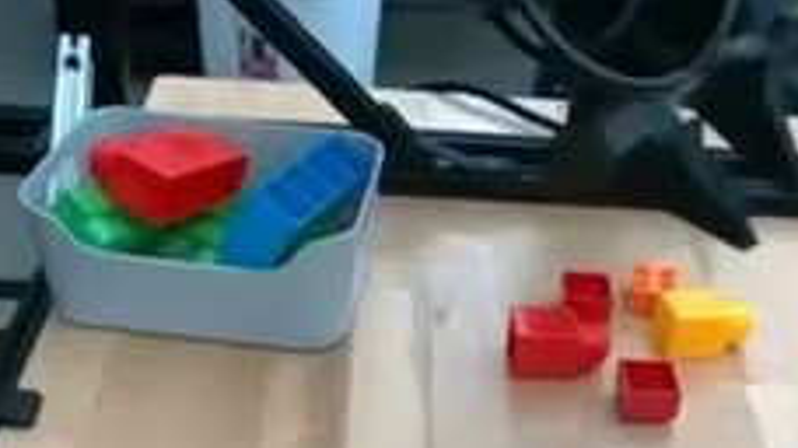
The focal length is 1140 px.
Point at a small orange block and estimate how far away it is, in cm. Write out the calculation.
Position in the image: (701, 323)
Opposite edges: (656, 325), (750, 325)
Apparent size = 750 - 656 = 94 px
True size: about 5.8 cm
Depth = focal length * true size / apparent size = 1140 * 5.8 / 94 = 70.3 cm
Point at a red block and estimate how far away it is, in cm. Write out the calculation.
Position in the image: (166, 173)
Opposite edges: (92, 178), (243, 178)
Apparent size = 243 - 92 = 151 px
True size: about 8.6 cm
Depth = focal length * true size / apparent size = 1140 * 8.6 / 151 = 64.9 cm
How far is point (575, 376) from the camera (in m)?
0.675
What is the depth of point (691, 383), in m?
0.676
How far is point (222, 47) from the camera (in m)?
2.291
